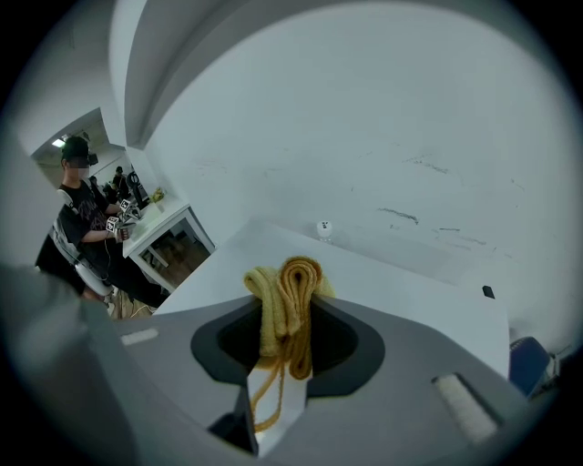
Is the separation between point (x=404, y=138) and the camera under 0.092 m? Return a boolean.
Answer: false
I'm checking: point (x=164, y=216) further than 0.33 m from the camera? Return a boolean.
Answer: true
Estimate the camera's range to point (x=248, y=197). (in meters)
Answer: approximately 0.422 m
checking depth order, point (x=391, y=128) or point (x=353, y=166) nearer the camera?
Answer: point (x=391, y=128)
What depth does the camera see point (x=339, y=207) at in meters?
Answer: approximately 0.272 m
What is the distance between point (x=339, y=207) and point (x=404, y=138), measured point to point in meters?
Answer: approximately 0.167 m
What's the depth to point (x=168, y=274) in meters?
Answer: approximately 1.355 m
